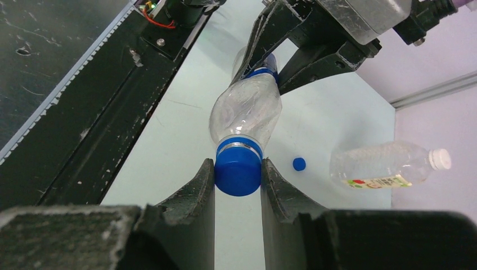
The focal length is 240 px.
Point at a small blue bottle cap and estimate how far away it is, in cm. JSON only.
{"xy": [237, 176], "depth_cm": 13.7}
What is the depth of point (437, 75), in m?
0.75
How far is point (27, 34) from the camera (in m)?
0.35
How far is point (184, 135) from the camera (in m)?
0.44
